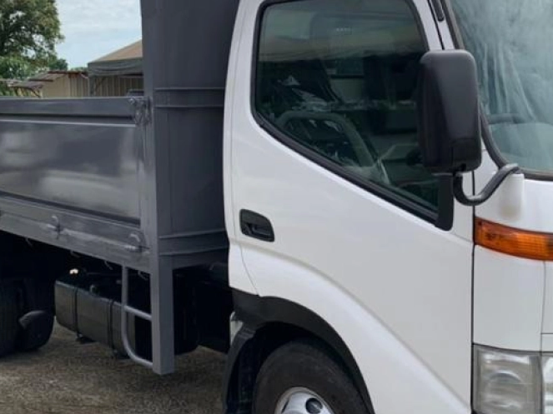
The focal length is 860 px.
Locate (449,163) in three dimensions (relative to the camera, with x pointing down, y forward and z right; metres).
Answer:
(-0.12, 2.40, 0.48)

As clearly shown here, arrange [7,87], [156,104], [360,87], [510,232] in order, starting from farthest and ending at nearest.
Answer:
[7,87]
[156,104]
[360,87]
[510,232]

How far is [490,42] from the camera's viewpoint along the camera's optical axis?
9.24ft

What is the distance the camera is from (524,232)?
2498mm

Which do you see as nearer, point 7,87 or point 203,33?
point 203,33

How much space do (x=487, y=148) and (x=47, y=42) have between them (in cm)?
5627

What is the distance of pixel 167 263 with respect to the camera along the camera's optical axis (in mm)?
3841

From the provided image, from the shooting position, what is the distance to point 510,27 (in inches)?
114

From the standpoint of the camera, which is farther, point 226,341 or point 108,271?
point 108,271

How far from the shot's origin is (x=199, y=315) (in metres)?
4.22

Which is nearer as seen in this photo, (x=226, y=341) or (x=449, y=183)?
(x=449, y=183)

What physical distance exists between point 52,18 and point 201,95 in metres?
54.1

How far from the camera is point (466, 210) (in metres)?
2.62

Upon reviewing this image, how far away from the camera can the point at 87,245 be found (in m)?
4.39

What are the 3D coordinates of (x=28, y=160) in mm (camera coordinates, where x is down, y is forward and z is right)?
(-261, 4849, -1384)

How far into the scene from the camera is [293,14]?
11.2ft

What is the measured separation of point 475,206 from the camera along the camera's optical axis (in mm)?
2562

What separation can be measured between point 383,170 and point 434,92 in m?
0.63

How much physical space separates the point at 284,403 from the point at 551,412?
3.95 ft

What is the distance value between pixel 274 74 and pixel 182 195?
73cm

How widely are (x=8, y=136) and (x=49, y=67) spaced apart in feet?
173

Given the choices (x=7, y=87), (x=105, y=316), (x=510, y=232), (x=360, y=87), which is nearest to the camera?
(x=510, y=232)

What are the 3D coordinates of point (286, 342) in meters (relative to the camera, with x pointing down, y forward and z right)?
(0.56, 3.53, 0.04)
